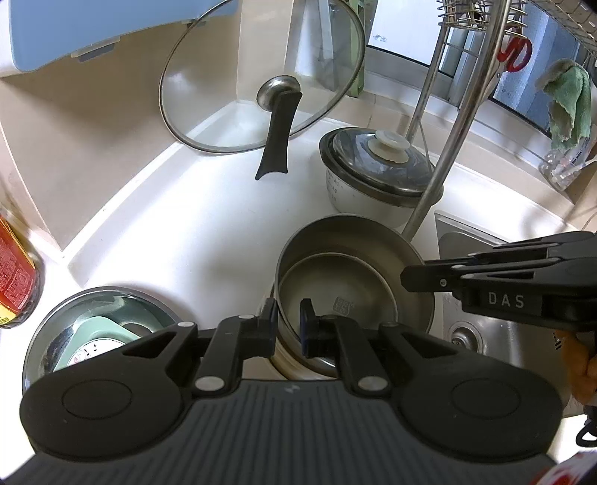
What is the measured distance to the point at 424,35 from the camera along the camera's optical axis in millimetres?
473

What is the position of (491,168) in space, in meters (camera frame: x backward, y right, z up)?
(-0.478, 0.430, 0.150)

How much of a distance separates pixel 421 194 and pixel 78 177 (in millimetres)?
415

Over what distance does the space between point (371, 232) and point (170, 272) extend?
0.772 ft

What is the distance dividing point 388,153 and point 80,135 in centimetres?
38.6

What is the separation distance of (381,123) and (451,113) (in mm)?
184

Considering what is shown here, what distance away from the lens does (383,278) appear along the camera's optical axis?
21.2 cm

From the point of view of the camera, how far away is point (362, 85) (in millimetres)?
516

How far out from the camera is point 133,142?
11.92 inches

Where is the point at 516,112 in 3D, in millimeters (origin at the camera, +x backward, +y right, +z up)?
(-441, 519, 291)

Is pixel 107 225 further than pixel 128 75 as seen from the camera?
Yes

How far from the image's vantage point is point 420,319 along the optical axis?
0.180 meters

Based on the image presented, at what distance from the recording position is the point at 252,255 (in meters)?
0.346

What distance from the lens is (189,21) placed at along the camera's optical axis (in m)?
0.215

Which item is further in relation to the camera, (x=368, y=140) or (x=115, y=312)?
(x=368, y=140)

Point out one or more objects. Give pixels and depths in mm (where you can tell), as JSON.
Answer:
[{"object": "rack pole", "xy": [448, 157], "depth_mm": 235}, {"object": "pale green dish", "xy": [101, 328], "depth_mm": 230}, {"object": "lidded pot", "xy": [377, 175], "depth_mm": 337}, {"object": "glass lid", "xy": [261, 75]}, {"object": "green cloth", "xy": [567, 101]}]

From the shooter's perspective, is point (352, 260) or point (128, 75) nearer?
point (352, 260)

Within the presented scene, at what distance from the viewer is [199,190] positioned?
0.412 meters
